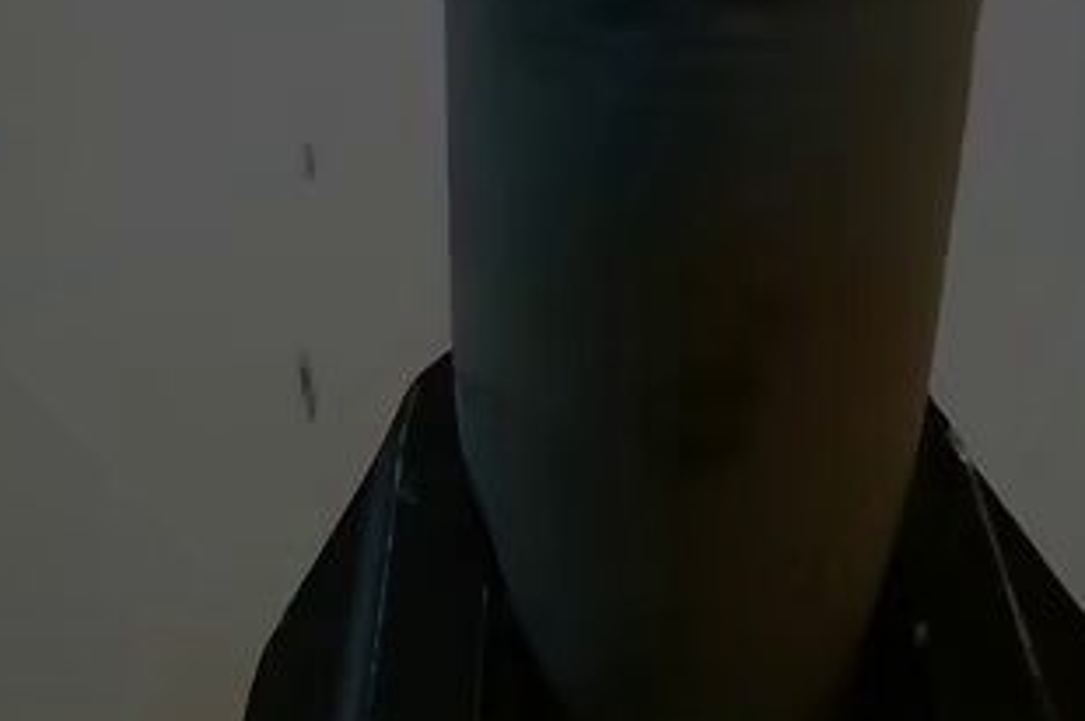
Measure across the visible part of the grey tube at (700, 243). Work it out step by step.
Physical size ≈ 2.2 cm
Opposite edges: (453, 243), (943, 243)
Size in the image = 943 − 453 = 490 px
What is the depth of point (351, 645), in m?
0.069
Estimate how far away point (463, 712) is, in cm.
6.5
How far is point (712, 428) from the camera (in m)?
0.062
